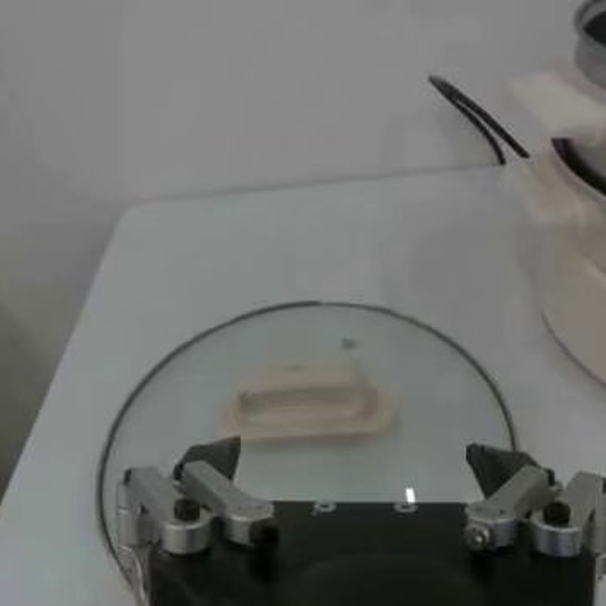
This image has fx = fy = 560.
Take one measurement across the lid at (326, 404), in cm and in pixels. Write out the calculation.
True size ≈ 27.8 cm
Opposite edges: (118, 417), (498, 395)
Size in pixels = √((498 − 118)² + (417 − 395)²) = 381 px
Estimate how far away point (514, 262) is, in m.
0.528
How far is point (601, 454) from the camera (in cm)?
36.8
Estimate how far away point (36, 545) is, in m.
0.345
